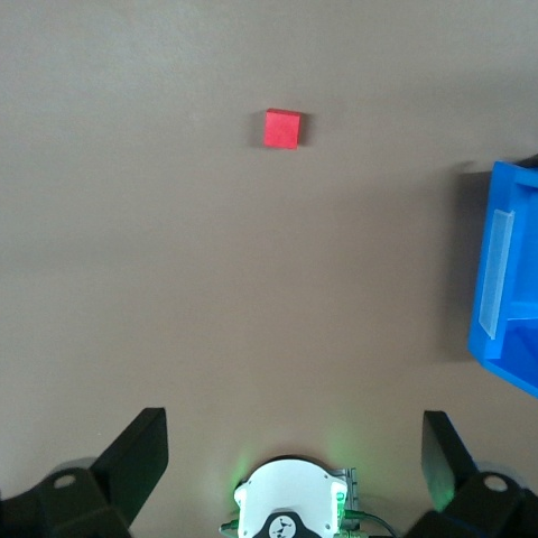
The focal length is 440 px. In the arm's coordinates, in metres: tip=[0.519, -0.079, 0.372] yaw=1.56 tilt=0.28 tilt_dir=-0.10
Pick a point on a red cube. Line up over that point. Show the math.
Red cube: at (280, 122)
Where the gripper would land: (320, 215)
Error right in the picture ≈ -0.038 m
Error up in the picture ≈ 0.102 m
Picture right, in the arm's axes = (cos(yaw), sin(yaw)) = (cos(1.56), sin(1.56)) = (0.011, 1.000)
Picture up, in the arm's axes = (-sin(yaw), cos(yaw)) = (-1.000, 0.011)
Move = error right × picture right + error up × picture up = -0.038 × (0.011, 1.000) + 0.102 × (-1.000, 0.011) = (-0.102, -0.037) m
Goal = tip + move = (0.519, -0.079) + (-0.102, -0.037) = (0.417, -0.116) m
Distance to move = √((-0.102)² + (-0.037)²) = 0.109 m
Lined up to begin with (within 0.02 m)? 0.109 ≥ 0.02, so no
